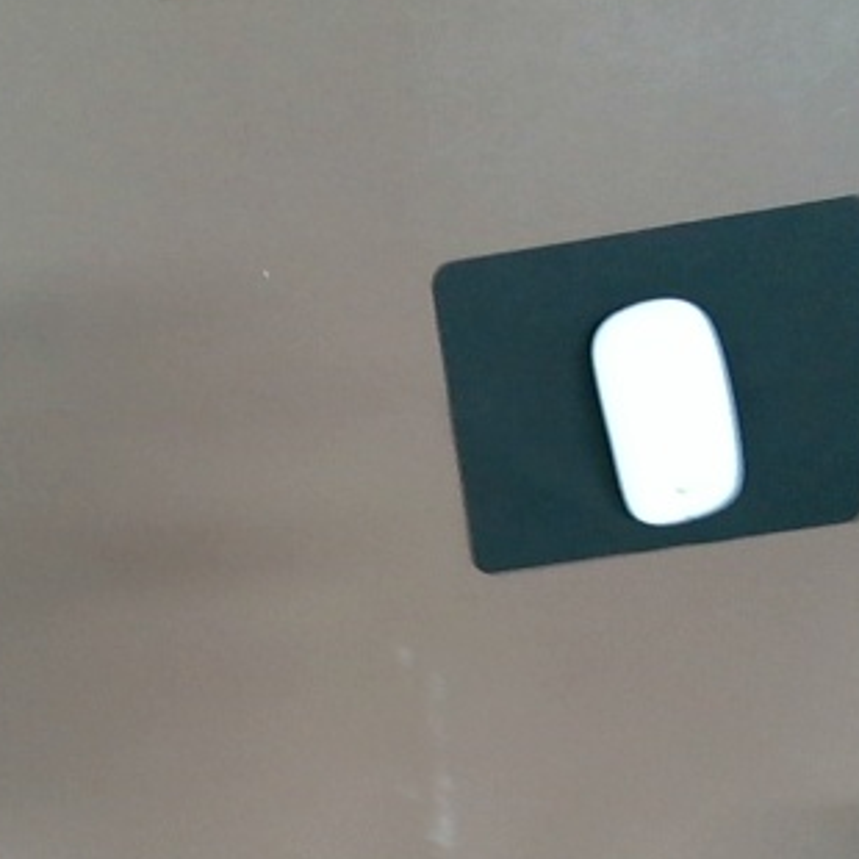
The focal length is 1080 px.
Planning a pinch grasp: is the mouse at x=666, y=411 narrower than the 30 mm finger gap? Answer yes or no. No
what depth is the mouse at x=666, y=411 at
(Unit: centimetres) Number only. 52
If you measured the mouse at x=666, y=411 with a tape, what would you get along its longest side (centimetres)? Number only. 11
